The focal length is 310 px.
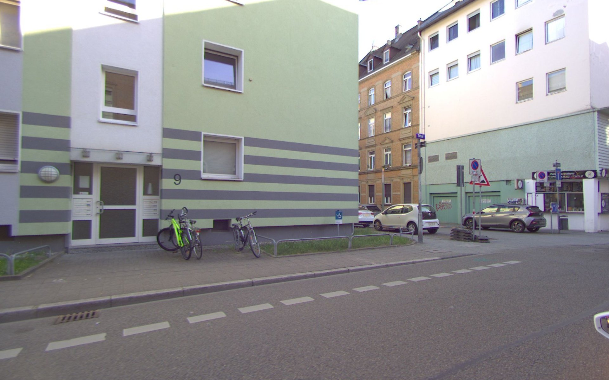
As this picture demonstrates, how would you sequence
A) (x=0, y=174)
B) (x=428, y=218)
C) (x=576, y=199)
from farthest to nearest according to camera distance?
(x=576, y=199)
(x=428, y=218)
(x=0, y=174)

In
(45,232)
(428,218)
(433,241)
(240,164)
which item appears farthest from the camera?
(428,218)

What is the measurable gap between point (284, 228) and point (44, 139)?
693cm

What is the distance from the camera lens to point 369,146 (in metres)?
31.7

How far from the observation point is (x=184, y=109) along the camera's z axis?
29.8 ft

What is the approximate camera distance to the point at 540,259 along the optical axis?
7.86 m

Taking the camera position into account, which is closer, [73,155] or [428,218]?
[73,155]

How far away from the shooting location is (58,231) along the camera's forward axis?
25.3ft

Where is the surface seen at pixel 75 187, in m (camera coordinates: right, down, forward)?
(-6.04, -0.11, 8.14)

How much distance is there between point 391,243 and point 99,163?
889 cm

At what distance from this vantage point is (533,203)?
62.7 feet

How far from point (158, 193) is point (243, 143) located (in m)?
2.91

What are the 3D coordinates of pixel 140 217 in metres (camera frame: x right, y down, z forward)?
(-4.73, 0.68, 8.88)

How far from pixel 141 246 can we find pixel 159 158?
7.80ft

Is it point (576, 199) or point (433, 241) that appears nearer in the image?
point (433, 241)

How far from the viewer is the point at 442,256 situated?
28.8ft

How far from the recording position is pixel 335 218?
1117 centimetres

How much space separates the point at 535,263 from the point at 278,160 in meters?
7.63

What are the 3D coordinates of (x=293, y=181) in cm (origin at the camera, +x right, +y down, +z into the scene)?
(-46, -37, 1090)

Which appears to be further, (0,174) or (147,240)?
(147,240)

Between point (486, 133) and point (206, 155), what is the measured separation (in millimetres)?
19715

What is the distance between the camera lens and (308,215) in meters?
11.2

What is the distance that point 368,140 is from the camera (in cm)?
3201
